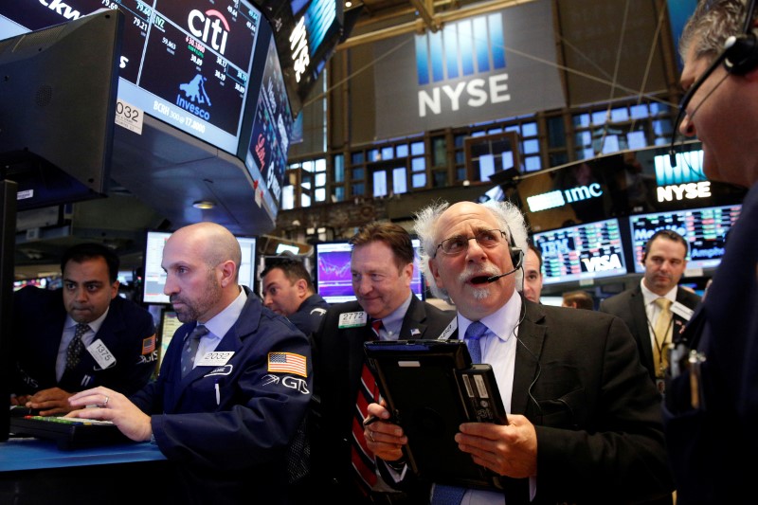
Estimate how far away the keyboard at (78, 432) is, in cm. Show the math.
Endpoints: (10, 433), (130, 439)
True size ≈ 32.8 cm
Apparent size = √((130 - 10)² + (439 - 433)²) = 120 px
Focal length ≈ 520 px
Distance = focal length · true size / apparent size = 520 · 32.8 / 120 = 142.1 cm
